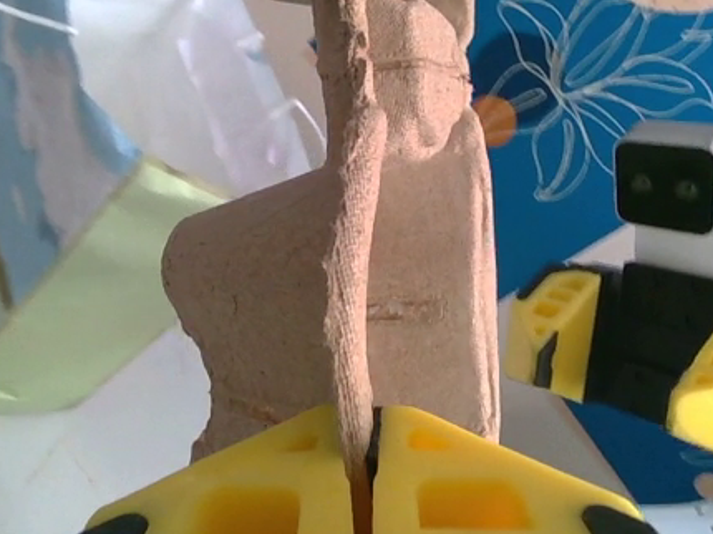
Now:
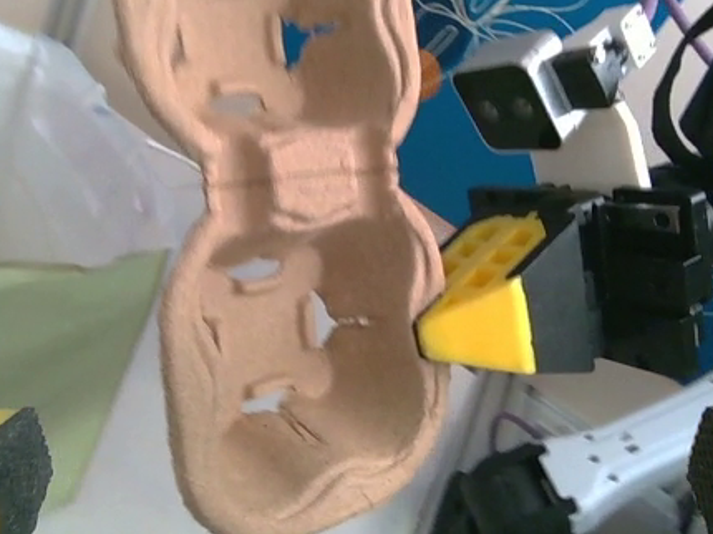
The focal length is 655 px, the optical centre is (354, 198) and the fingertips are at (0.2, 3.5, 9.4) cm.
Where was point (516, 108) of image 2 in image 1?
[678, 188]
